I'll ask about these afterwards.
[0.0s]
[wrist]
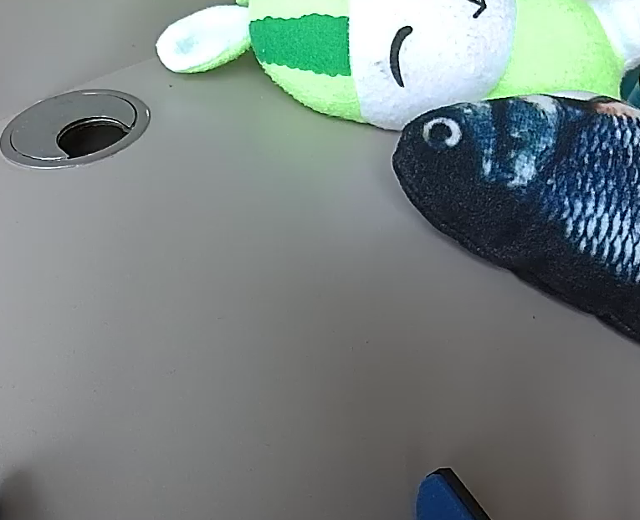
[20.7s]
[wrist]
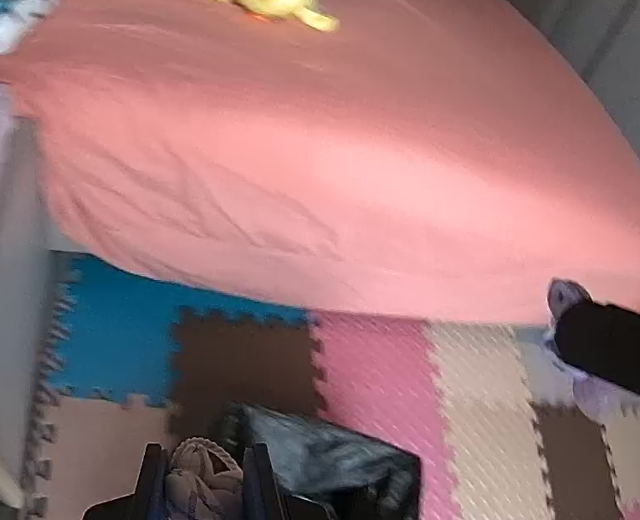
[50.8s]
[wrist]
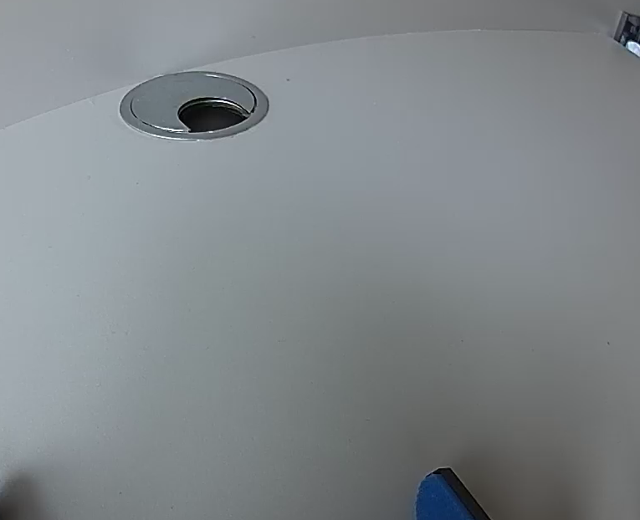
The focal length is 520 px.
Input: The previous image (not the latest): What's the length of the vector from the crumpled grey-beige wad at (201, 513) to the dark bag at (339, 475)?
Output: 67.2 cm
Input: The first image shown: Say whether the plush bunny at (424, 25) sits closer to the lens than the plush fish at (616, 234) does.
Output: No
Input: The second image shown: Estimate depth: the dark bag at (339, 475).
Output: 72.6 cm
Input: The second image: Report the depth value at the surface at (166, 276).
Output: 92.9 cm
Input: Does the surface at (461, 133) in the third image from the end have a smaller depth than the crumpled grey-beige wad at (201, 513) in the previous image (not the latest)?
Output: No
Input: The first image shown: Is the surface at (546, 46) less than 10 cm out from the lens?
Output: No
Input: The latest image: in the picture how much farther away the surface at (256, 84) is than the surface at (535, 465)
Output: 11.6 cm
